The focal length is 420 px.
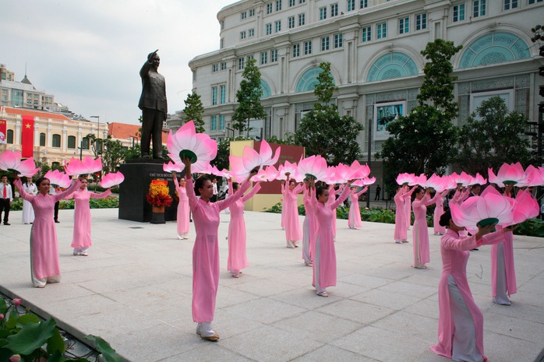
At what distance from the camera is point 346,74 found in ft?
124

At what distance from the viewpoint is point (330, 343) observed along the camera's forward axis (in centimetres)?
415

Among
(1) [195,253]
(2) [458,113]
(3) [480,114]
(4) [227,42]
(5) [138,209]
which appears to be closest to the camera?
(1) [195,253]

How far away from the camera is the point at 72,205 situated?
68.2 ft

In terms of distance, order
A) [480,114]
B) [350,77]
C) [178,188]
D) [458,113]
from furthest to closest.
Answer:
1. [350,77]
2. [458,113]
3. [480,114]
4. [178,188]

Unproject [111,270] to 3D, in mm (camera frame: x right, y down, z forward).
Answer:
(-2727, 1526, 7223)

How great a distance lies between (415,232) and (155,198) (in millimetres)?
8760

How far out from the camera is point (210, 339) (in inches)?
165

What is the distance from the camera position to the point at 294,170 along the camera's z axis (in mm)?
7980

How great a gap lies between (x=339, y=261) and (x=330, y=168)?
2.60 meters

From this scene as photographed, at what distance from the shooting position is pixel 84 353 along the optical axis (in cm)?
396

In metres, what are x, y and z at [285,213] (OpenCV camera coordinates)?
(0.38, 0.92, 11.96)

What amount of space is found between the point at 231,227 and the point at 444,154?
18.2m

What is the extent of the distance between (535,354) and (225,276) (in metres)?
4.49

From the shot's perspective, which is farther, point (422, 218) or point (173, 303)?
point (422, 218)

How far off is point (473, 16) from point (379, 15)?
24.8ft

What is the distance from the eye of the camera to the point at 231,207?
7.82 metres

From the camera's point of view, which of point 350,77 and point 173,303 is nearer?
point 173,303

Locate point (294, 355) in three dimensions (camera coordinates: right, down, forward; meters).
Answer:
(0.21, 1.59, 3.85)

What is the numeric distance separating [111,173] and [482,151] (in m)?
21.4

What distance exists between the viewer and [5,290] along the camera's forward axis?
19.5ft

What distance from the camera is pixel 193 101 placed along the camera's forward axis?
1447 inches

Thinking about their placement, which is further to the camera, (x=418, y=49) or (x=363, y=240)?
(x=418, y=49)
